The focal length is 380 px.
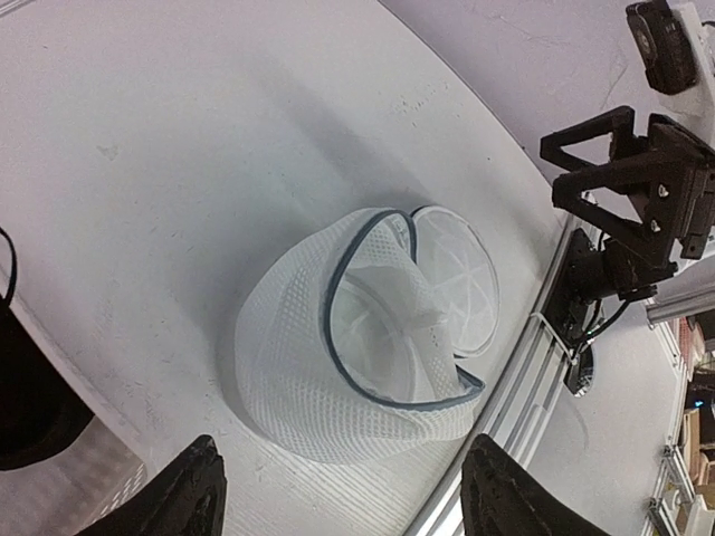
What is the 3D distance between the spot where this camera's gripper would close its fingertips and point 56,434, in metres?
0.182

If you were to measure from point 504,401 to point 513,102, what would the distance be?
1.490ft

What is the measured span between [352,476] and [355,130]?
34.4cm

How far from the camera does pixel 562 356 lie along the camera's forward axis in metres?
0.429

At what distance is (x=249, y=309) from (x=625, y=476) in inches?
24.88

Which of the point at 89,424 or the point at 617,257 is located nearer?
the point at 89,424

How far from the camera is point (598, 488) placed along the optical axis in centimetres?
40.1

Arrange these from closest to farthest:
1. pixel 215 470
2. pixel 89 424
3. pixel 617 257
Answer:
pixel 215 470
pixel 89 424
pixel 617 257

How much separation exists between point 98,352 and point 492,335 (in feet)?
1.204

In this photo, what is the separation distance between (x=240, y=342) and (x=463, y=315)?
0.207 m

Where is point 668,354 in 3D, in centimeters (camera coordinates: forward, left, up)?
(60.5, -69.2, -19.9)

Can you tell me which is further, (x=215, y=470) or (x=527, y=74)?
(x=527, y=74)

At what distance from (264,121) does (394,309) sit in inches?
8.70

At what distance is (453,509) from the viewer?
30.4 centimetres

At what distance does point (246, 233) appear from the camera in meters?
0.313

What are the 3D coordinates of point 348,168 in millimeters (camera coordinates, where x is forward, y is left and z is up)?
(381, 0, 96)

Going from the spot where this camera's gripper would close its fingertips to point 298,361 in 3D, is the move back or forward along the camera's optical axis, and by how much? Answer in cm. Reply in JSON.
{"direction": "forward", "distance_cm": 11.1}

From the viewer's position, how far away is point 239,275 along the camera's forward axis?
0.301m

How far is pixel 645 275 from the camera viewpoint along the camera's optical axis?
35.1 cm

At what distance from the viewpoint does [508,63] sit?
1.658 feet

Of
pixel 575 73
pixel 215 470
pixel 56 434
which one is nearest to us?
pixel 215 470

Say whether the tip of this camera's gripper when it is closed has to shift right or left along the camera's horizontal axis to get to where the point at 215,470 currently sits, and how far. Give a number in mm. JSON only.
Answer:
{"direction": "left", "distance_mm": 34}

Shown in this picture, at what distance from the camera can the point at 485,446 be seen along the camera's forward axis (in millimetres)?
84

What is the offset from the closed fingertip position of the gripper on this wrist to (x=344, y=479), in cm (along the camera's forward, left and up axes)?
(19.0, 0.2, -12.8)

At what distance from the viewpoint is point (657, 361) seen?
571 mm

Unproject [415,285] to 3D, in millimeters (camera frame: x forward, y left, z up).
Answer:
(280, -49, -17)

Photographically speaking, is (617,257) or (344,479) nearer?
(344,479)
